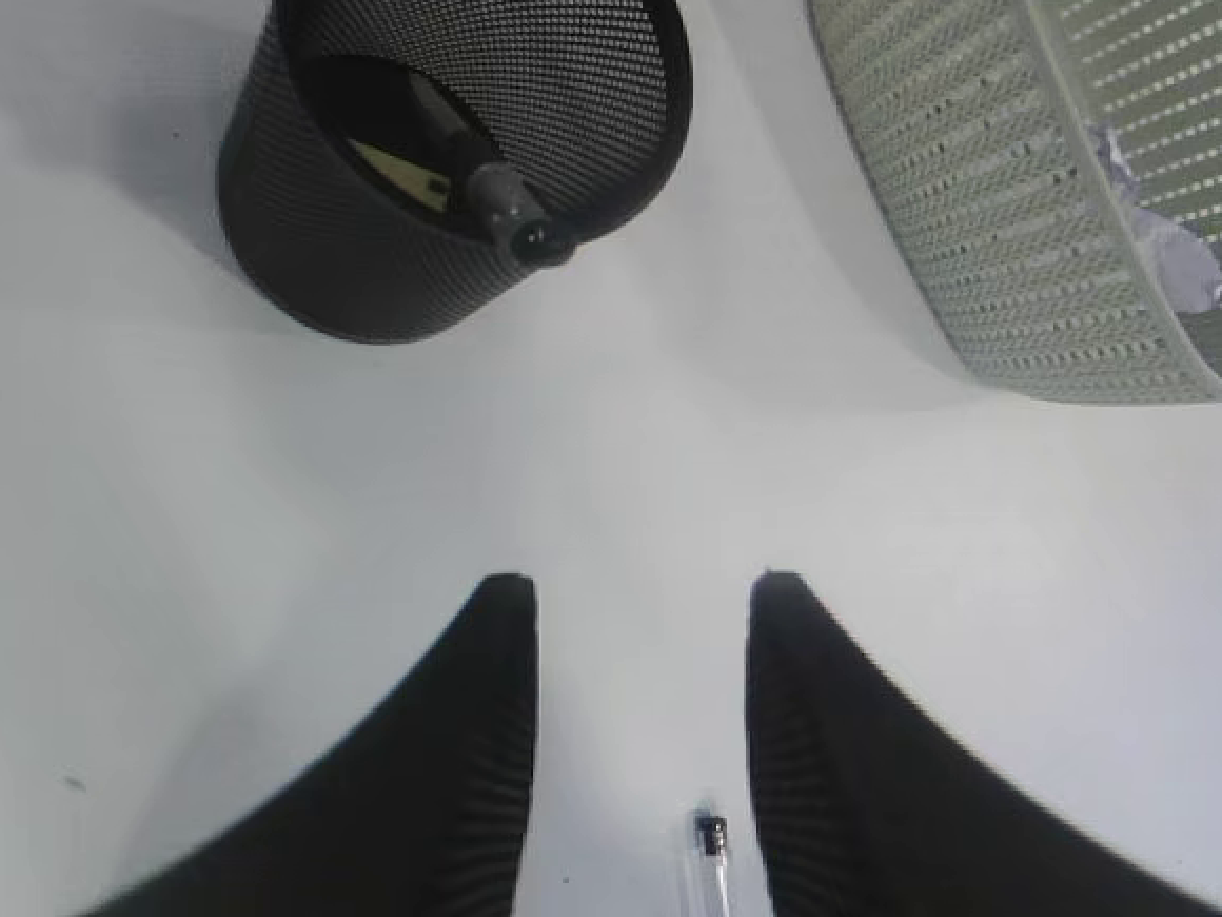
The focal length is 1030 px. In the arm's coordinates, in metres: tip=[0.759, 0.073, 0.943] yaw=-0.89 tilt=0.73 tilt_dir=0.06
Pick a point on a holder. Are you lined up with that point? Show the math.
Holder: pixel (466, 110)
Going straight down, the gripper lands at: (341, 615)
Gap right in the image ≈ 0.017 m
Gap up in the image ≈ 0.128 m
Image right, in the arm's axes = (cos(yaw), sin(yaw)) = (cos(-0.89), sin(-0.89)) = (0.629, -0.777)
Image up, in the arm's axes = (-sin(yaw), cos(yaw)) = (0.777, 0.629)
Move = gap right * image right + gap up * image up = 0.017 * (0.629, -0.777) + 0.128 * (0.777, 0.629) = (0.110, 0.067) m
Goal = tip + move = (0.759, 0.073) + (0.110, 0.067) = (0.869, 0.140) m
Distance to move = sqrt(0.110^2 + 0.067^2) = 0.129 m
Lined up (within 0.02 m)? 0.129 >= 0.02, so no
